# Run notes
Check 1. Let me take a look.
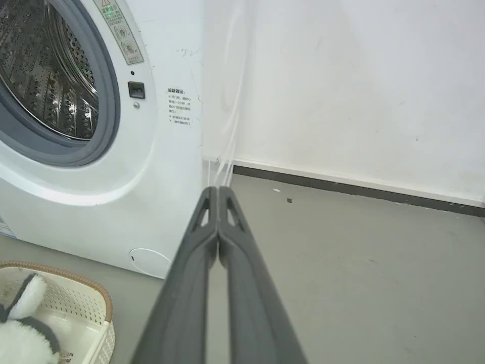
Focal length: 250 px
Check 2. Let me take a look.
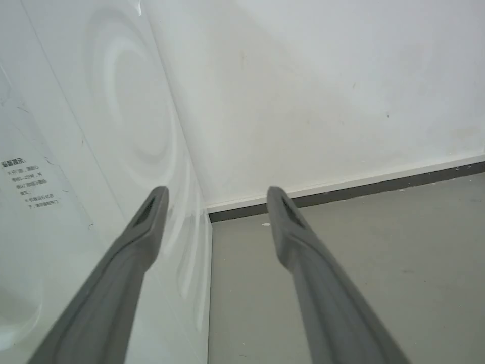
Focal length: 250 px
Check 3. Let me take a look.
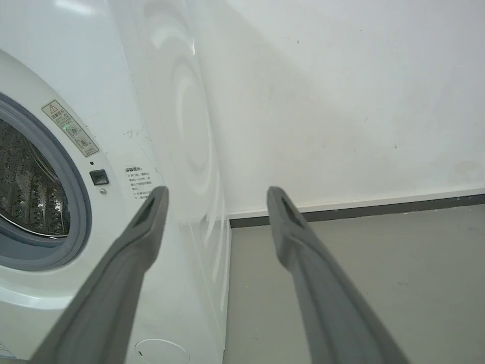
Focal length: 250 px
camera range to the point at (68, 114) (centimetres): 29.0
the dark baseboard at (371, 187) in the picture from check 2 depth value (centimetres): 82.5
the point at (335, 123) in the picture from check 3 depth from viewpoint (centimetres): 80.3
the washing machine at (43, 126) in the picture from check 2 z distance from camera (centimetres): 17.2
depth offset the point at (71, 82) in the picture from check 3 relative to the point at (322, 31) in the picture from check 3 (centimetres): -43.9
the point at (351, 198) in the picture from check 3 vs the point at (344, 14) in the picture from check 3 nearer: point at (344, 14) in the picture from check 3
